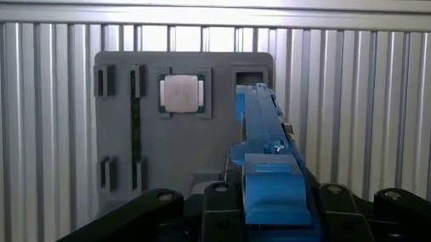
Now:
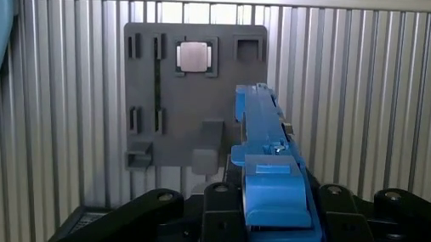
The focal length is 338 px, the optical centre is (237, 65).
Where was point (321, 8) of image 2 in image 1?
[339, 30]
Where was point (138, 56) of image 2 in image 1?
[112, 93]
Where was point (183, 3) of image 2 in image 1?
[168, 27]
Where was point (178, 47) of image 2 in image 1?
[161, 82]
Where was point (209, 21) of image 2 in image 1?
[201, 48]
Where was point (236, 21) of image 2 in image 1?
[234, 48]
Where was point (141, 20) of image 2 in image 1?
[117, 49]
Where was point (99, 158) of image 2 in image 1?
[63, 221]
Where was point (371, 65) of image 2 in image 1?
[403, 100]
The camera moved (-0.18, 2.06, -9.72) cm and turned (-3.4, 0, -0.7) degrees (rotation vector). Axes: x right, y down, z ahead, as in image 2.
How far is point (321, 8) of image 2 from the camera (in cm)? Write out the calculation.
In image 1: (339, 30)
Lens distortion: small
Corrected for the turn = (339, 30) rotated by (3.4, 0, 0.7) degrees = (340, 11)
Parallax in x = 340 - 321 = 19 px
Pixels from centre = 340 - 237 = 103 px
Depth = (focal length * move right - pixels from centre * move ahead) / parallax = (338 * (-0.18) - 103 * (-9.72)) / 19 = (-60.84 - (-1001.16)) / 19 = 940.32 / 19 = 49.5 cm
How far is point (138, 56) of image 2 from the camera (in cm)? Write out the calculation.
In image 1: (112, 93)
Lens distortion: small
Corrected for the turn = (112, 93) rotated by (3.4, 0, 0.7) degrees = (112, 71)
Parallax in x = 112 - 138 = -26 px
Pixels from centre = 112 - 237 = -125 px
Depth = (focal length * move right - pixels from centre * move ahead) / parallax = (338 * (-0.18) - (-125) * (-9.72)) / (-26) = (-60.84 - 1215) / (-26) = -1275.84 / (-26) = 49.1 cm
